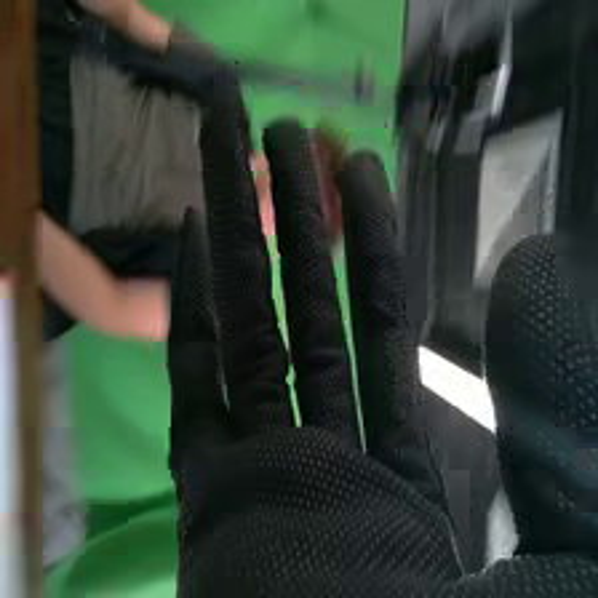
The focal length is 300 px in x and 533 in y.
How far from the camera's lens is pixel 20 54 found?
1.111 feet

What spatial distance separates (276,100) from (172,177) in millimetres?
514

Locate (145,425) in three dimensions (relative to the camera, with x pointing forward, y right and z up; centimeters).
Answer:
(127.3, -66.4, -30.8)

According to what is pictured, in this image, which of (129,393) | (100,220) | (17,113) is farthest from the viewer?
(129,393)

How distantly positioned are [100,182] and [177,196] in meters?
0.174

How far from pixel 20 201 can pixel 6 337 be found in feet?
0.291

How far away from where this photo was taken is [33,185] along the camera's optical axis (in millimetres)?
365

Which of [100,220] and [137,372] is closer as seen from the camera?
[100,220]

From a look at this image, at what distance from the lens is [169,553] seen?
130.6 cm

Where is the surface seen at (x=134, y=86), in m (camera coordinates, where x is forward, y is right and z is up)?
(0.750, -0.419, 0.297)

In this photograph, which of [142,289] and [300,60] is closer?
[142,289]

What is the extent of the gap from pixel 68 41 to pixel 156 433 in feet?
3.504

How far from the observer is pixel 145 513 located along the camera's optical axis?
4.226 feet

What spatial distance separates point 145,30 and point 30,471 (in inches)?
24.99

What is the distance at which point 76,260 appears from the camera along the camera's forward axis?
2.229 ft

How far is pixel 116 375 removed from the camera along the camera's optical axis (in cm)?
123.3

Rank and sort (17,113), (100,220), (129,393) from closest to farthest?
(17,113)
(100,220)
(129,393)

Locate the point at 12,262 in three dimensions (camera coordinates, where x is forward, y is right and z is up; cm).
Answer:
(33.2, -32.2, 2.1)

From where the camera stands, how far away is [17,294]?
340 millimetres

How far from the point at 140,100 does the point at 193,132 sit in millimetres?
133

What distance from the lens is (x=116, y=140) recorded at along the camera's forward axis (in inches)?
28.71

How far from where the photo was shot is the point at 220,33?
1193mm

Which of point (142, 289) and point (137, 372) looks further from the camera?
point (137, 372)
